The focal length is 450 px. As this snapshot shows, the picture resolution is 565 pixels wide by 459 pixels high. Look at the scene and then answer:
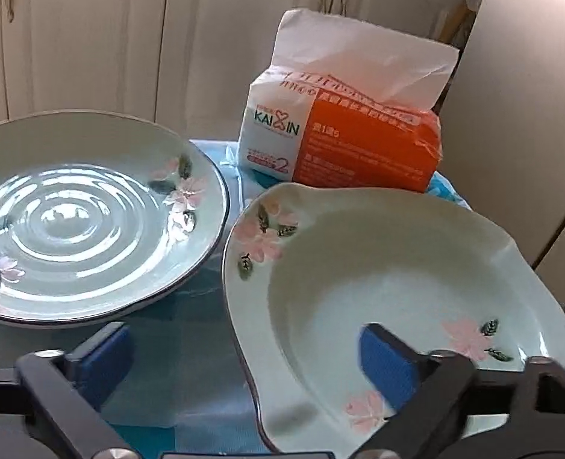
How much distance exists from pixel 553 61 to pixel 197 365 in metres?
0.64

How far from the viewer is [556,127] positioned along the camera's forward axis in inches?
21.66

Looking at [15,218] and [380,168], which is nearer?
[15,218]

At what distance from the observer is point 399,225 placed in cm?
24.1

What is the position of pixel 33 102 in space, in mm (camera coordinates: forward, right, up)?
(945, -599, 309)

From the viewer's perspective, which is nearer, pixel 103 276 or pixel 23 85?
pixel 103 276

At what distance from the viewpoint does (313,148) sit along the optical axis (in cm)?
26.1

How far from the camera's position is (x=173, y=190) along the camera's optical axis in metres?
0.24

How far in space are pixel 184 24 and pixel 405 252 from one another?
2.895 feet

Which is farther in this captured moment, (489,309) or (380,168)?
(380,168)

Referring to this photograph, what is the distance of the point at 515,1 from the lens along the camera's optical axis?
59.5 cm

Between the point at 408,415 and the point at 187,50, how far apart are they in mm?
1028

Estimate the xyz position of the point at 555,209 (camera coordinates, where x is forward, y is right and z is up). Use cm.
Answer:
(55.7, 38.9, 2.7)

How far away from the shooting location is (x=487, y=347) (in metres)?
0.20

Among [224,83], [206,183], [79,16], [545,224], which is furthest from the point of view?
[224,83]

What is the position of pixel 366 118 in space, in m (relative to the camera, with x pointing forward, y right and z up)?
(0.248, 0.048, 0.063)

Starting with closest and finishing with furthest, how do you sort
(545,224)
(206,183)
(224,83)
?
(206,183)
(545,224)
(224,83)

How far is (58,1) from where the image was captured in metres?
0.81

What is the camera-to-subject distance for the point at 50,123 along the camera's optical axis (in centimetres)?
24.2

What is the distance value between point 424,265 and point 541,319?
7.1cm

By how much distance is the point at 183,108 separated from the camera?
1.07 m

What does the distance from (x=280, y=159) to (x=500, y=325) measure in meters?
0.16

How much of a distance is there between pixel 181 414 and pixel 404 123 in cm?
19.3
